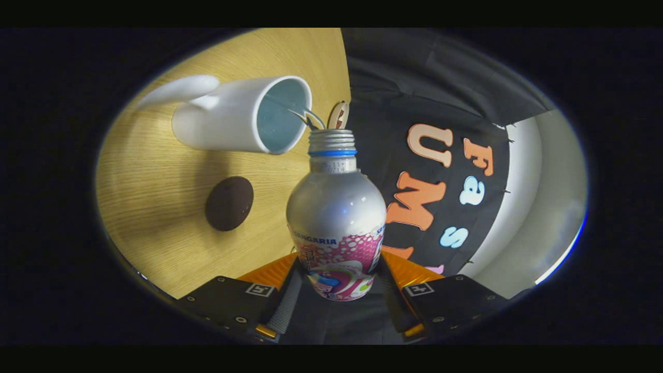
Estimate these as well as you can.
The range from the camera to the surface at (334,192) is 9 cm.
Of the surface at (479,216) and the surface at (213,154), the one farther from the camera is the surface at (479,216).
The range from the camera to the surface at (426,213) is 87 cm.
